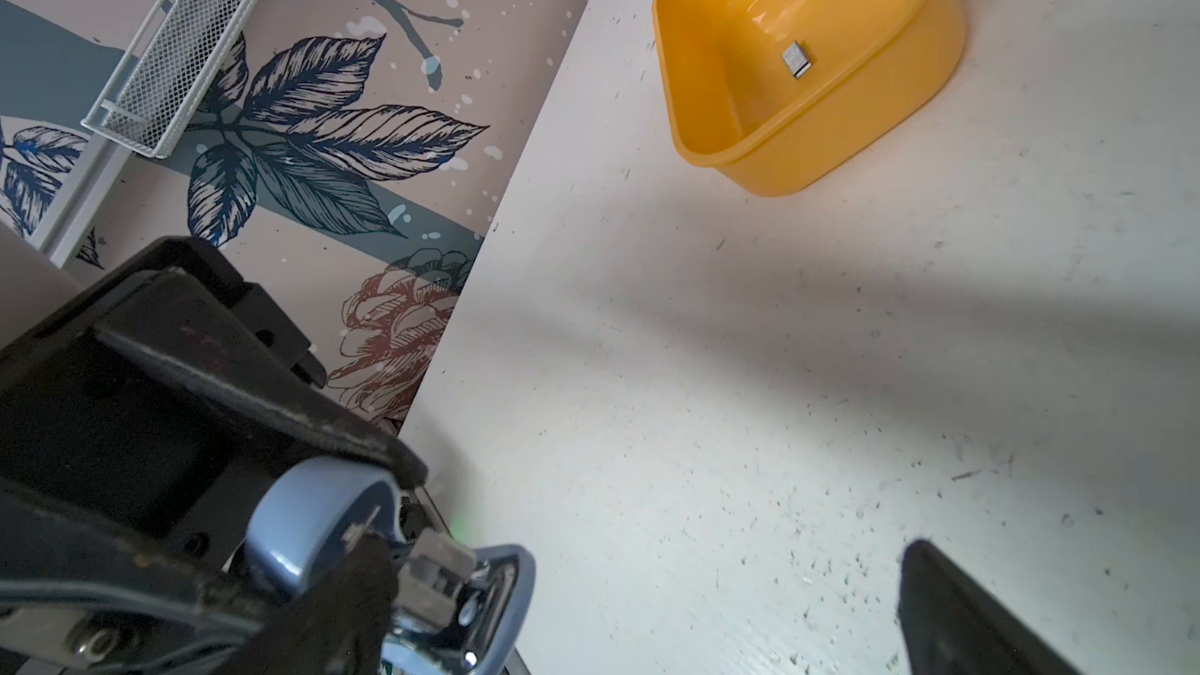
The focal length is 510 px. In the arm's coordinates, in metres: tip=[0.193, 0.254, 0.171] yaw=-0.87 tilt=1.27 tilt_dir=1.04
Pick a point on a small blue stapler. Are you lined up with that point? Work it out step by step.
Small blue stapler: at (311, 520)
Where the gripper would land if lowered vertically: (961, 623)
Gap right in the image: about -0.039 m
Gap up in the image: about 0.007 m
Image right, in the arm's axes = (cos(yaw), sin(yaw)) = (cos(-0.87), sin(-0.87)) = (0.645, -0.764)
Image up, in the arm's axes = (-sin(yaw), cos(yaw)) = (0.764, 0.645)
Move = gap right * image right + gap up * image up = -0.039 * (0.645, -0.764) + 0.007 * (0.764, 0.645) = (-0.020, 0.034) m
New position = tip + move = (0.193, 0.254) + (-0.020, 0.034) = (0.173, 0.288) m
Length of the move = sqrt((-0.020)^2 + 0.034^2) = 0.039 m
Lined up (within 0.02 m)? 0.039 >= 0.02, so no
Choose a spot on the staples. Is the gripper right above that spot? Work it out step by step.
Staples: at (796, 60)
Where the gripper would land if lowered vertically: (961, 623)
Gap right in the image: about 0.011 m, ignoring height (the point only appears left of the landing spot because of the viewpoint)
Gap up in the image: about 0.300 m
Image right, in the arm's axes = (cos(yaw), sin(yaw)) = (cos(-0.87), sin(-0.87)) = (0.645, -0.764)
Image up, in the arm's axes = (-sin(yaw), cos(yaw)) = (0.764, 0.645)
Move = gap right * image right + gap up * image up = 0.011 * (0.645, -0.764) + 0.300 * (0.764, 0.645) = (0.236, 0.185) m
New position = tip + move = (0.193, 0.254) + (0.236, 0.185) = (0.429, 0.439) m
Length of the move = sqrt(0.236^2 + 0.185^2) = 0.300 m
Lined up (within 0.02 m)? 0.300 >= 0.02, so no
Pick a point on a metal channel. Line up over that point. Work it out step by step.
Metal channel: at (441, 566)
Where the gripper would land if lowered vertically: (961, 623)
Gap right in the image: about -0.035 m
Gap up in the image: about 0.002 m
Image right, in the arm's axes = (cos(yaw), sin(yaw)) = (cos(-0.87), sin(-0.87)) = (0.645, -0.764)
Image up, in the arm's axes = (-sin(yaw), cos(yaw)) = (0.764, 0.645)
Move = gap right * image right + gap up * image up = -0.035 * (0.645, -0.764) + 0.002 * (0.764, 0.645) = (-0.021, 0.028) m
New position = tip + move = (0.193, 0.254) + (-0.021, 0.028) = (0.172, 0.282) m
Length of the move = sqrt((-0.021)^2 + 0.028^2) = 0.035 m
Already lined up (within 0.02 m)? 0.035 >= 0.02, so no
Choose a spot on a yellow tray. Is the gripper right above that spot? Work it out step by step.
Yellow tray: at (913, 60)
Where the gripper would land if lowered vertically: (961, 623)
Gap right in the image: about 0.069 m, ignoring height (the point only appears left of the landing spot because of the viewpoint)
Gap up in the image: about 0.205 m
Image right, in the arm's axes = (cos(yaw), sin(yaw)) = (cos(-0.87), sin(-0.87)) = (0.645, -0.764)
Image up, in the arm's axes = (-sin(yaw), cos(yaw)) = (0.764, 0.645)
Move = gap right * image right + gap up * image up = 0.069 * (0.645, -0.764) + 0.205 * (0.764, 0.645) = (0.201, 0.080) m
New position = tip + move = (0.193, 0.254) + (0.201, 0.080) = (0.394, 0.334) m
Length of the move = sqrt(0.201^2 + 0.080^2) = 0.216 m
Lined up (within 0.02 m)? 0.216 >= 0.02, so no
